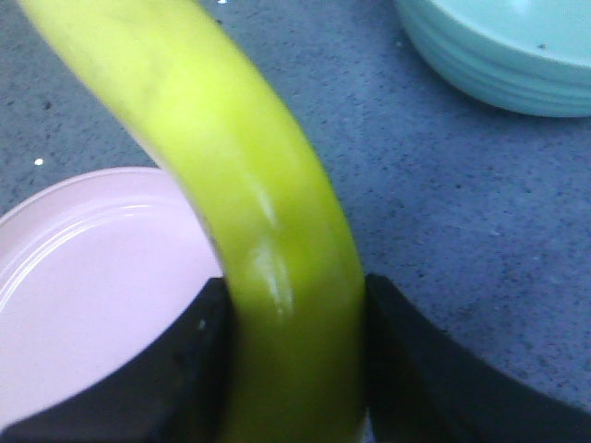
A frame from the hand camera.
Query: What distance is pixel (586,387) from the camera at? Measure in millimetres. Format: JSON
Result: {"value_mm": 213}
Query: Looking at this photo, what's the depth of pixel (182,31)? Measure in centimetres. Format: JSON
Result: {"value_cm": 10.4}
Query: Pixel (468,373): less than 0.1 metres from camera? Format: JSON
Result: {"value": true}
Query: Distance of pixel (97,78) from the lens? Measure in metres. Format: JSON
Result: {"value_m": 0.109}
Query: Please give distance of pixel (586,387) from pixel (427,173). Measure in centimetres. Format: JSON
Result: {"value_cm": 12.7}
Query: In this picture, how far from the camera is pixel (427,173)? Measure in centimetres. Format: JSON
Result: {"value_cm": 25.8}
